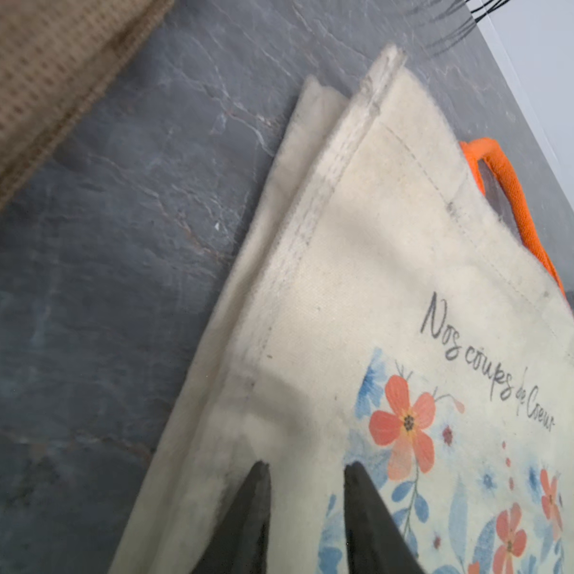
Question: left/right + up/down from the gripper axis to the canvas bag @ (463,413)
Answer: 0.078 metres to the right, 0.038 metres down.

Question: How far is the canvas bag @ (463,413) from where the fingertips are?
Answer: ~0.103 metres.

